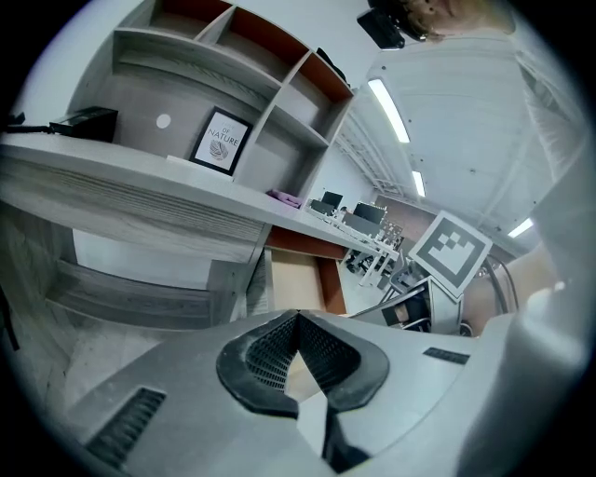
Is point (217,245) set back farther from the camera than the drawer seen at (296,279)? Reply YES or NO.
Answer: NO
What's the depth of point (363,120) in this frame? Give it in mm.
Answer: 2098 mm
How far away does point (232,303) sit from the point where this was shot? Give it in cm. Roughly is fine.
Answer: 23 cm
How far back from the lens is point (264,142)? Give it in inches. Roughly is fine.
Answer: 18 in
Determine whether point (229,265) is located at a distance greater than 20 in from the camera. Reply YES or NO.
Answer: NO
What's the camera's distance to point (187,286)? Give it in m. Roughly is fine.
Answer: 0.44 m
